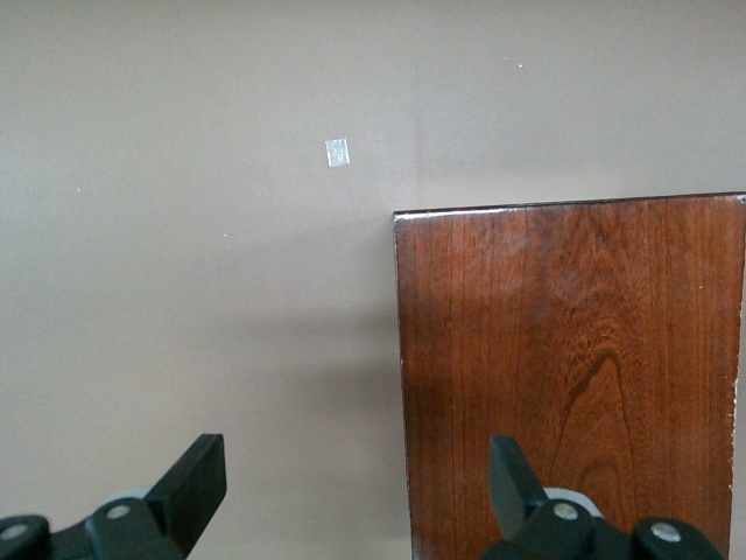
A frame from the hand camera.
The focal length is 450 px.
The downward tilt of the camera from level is 83°.
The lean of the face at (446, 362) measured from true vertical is 89°.
